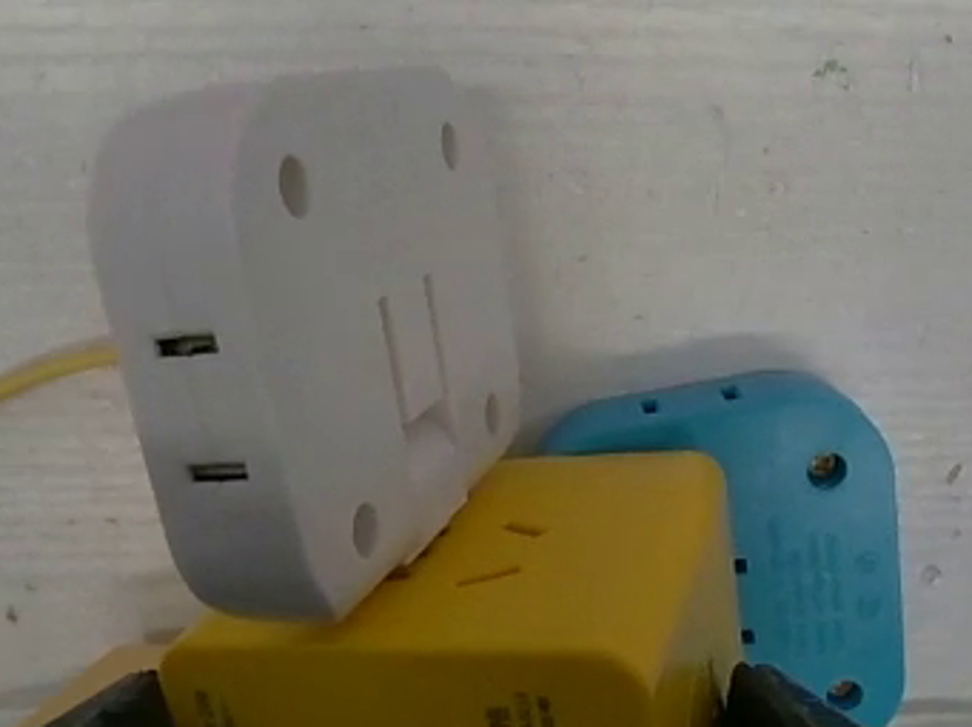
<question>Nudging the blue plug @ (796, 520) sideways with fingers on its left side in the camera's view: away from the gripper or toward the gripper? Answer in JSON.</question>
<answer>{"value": "away from the gripper"}</answer>
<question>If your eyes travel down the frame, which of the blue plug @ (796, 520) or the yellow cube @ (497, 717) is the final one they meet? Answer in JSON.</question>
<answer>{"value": "the yellow cube"}</answer>
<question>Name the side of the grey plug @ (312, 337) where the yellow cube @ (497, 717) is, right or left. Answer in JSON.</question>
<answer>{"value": "right"}</answer>
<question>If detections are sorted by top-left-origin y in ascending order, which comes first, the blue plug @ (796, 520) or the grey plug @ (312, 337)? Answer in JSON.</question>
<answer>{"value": "the grey plug"}</answer>
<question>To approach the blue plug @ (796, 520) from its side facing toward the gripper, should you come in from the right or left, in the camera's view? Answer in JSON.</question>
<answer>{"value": "left"}</answer>
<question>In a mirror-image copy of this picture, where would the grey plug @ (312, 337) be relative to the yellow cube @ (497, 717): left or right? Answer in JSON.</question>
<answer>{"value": "right"}</answer>
